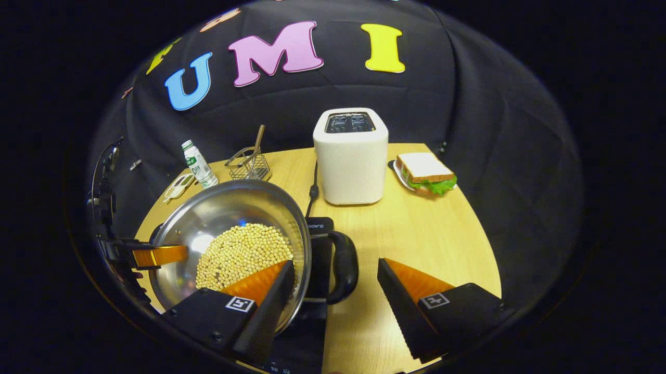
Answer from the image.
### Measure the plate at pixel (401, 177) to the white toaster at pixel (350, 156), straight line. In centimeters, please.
18.2

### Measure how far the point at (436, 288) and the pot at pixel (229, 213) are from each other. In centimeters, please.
31.7

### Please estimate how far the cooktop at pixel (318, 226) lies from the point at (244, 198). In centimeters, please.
13.4

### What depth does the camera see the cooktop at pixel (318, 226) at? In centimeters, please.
26.1

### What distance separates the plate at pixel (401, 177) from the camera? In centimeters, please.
38.1

